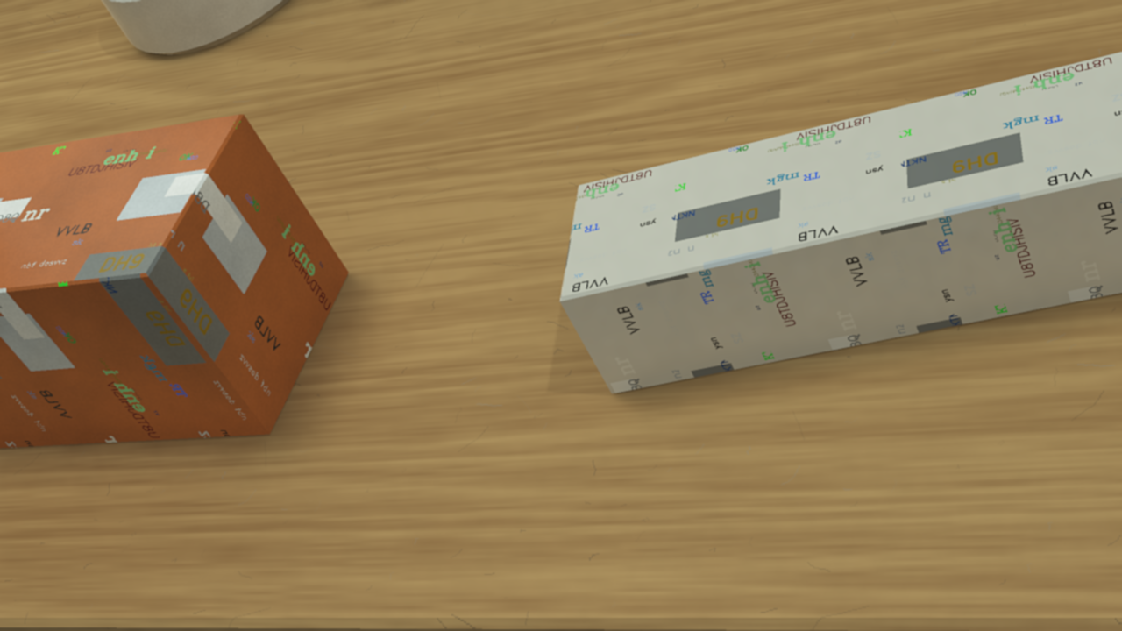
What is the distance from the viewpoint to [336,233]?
1.911ft

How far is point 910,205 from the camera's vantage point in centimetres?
42.1

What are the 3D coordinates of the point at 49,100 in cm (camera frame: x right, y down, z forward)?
(-21.9, -9.2, 74.2)

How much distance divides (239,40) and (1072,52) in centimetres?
35.2

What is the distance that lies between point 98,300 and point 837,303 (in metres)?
0.208

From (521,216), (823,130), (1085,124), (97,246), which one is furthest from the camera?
(521,216)

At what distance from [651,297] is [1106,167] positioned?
0.379 ft

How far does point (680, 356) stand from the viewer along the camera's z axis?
0.459 m

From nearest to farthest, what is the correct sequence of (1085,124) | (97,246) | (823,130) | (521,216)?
(1085,124), (823,130), (97,246), (521,216)

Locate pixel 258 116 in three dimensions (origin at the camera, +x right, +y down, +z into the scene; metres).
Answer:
(-0.115, -0.076, 0.660)

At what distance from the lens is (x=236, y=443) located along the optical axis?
0.524 m

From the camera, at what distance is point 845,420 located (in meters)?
0.433

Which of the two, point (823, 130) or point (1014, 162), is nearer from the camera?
point (1014, 162)

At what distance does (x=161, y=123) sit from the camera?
68.7 cm

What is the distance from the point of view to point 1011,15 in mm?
520

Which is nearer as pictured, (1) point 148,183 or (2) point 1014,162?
(2) point 1014,162

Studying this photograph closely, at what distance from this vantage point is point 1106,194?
1.325 feet

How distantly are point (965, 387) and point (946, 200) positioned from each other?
0.153 ft

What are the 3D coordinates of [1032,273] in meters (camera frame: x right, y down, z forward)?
(0.115, -0.010, 0.424)

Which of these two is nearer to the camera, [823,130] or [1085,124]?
[1085,124]

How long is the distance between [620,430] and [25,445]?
217 mm

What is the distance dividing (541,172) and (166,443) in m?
0.146

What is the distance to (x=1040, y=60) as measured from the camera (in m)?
0.500
